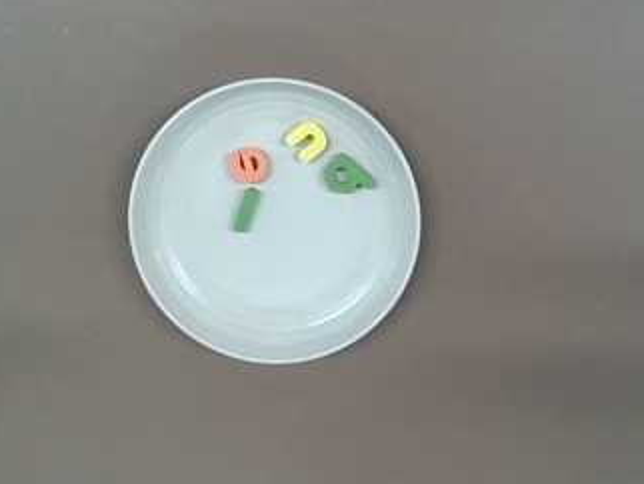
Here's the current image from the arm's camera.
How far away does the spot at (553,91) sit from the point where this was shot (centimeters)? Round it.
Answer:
Around 53 cm.
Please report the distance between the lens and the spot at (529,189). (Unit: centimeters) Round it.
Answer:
Around 54 cm.
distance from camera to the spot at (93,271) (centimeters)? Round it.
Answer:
Around 56 cm.
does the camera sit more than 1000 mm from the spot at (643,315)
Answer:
No.
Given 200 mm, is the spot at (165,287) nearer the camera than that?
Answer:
No.
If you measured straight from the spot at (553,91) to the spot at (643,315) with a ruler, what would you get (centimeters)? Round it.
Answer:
Around 18 cm.
